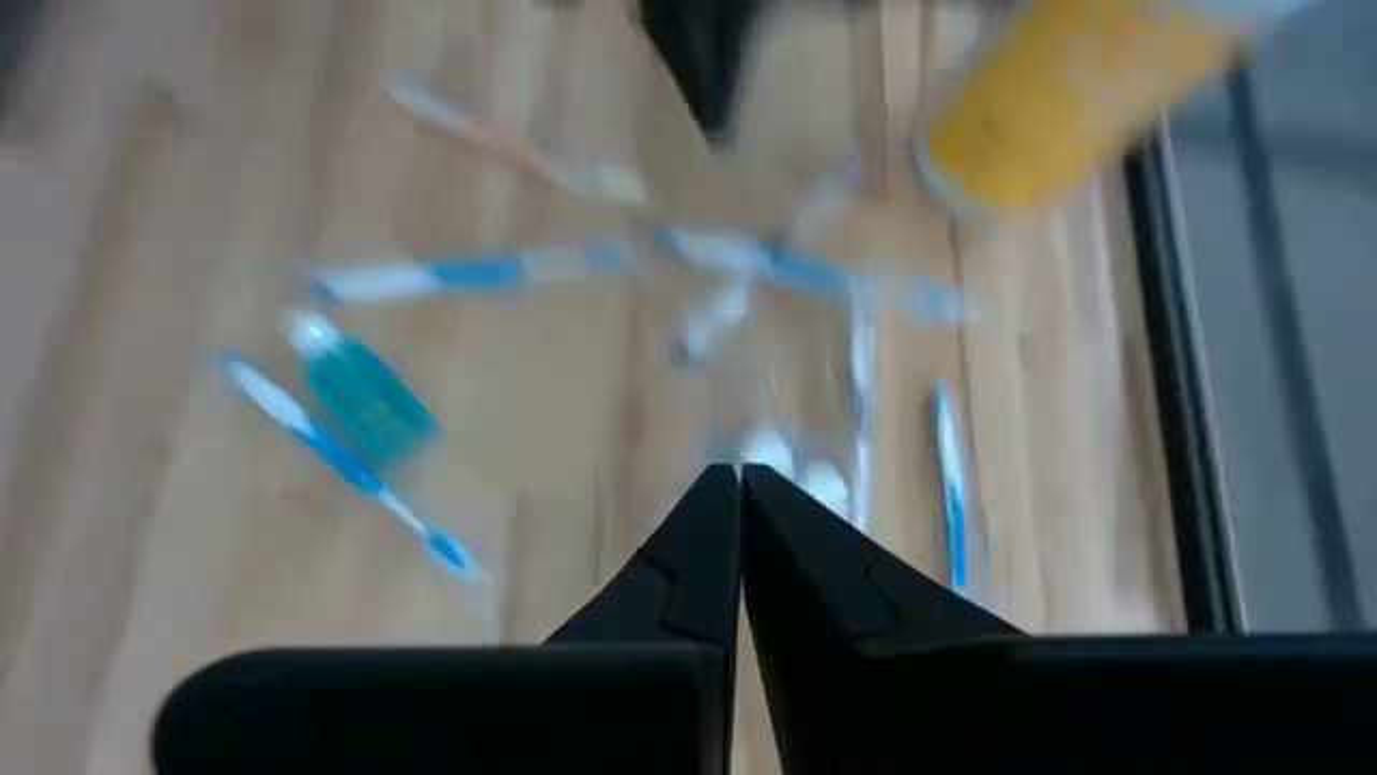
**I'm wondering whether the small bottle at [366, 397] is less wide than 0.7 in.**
No.

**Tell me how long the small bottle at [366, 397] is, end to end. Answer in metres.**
Roughly 0.105 m.

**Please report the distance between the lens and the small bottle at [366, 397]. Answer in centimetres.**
Roughly 38.2 cm.

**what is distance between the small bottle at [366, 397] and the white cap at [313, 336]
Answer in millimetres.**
Roughly 46 mm.

